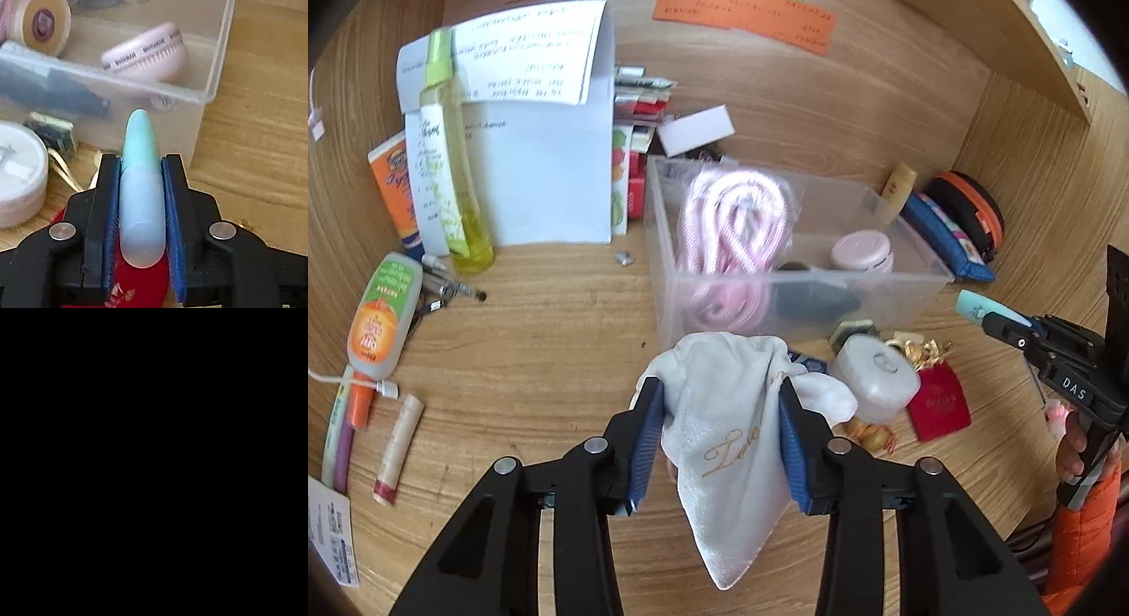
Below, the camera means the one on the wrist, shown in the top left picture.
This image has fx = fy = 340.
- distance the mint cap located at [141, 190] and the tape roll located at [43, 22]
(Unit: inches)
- 8.4 inches
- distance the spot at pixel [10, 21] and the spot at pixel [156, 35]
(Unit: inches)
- 4.8 inches
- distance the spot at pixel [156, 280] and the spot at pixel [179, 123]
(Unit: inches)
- 3.4 inches
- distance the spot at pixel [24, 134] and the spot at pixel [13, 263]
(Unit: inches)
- 5.8 inches
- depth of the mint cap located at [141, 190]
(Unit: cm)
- 10.3 centimetres
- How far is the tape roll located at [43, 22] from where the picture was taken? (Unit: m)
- 0.258 metres
